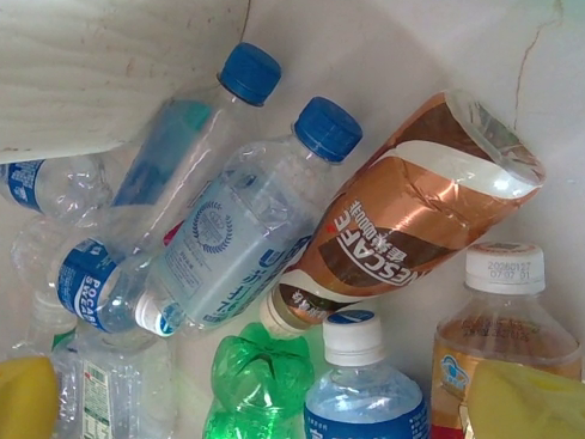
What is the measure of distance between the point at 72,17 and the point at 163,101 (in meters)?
0.09

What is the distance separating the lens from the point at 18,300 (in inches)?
18.93

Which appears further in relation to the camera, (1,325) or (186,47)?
(1,325)

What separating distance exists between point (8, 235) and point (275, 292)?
13.99 inches

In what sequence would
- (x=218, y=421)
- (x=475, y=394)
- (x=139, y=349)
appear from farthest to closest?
(x=139, y=349) → (x=218, y=421) → (x=475, y=394)

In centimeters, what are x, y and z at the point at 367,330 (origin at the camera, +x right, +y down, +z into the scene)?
(3.7, 5.5, 23.7)

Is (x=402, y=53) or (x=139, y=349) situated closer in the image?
(x=402, y=53)

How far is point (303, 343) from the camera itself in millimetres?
275

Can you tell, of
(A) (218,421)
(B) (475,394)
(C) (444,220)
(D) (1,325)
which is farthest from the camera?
(D) (1,325)

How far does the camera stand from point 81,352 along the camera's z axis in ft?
1.08

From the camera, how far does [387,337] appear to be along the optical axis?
0.27m

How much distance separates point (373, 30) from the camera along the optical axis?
0.25m

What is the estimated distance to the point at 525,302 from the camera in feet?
0.66

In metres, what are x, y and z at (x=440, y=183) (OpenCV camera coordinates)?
(0.056, -0.014, 0.183)

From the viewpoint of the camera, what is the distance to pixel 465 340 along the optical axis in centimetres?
20.2

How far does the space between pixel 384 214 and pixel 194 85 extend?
144mm

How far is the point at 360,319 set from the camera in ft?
0.78

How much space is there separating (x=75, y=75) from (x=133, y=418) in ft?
0.80

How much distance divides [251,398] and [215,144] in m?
0.14

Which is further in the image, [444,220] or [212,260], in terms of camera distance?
[212,260]

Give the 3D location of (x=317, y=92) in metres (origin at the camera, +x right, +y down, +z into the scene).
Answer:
(0.014, -0.073, 0.272)

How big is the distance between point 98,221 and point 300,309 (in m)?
0.17

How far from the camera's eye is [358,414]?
0.23 metres
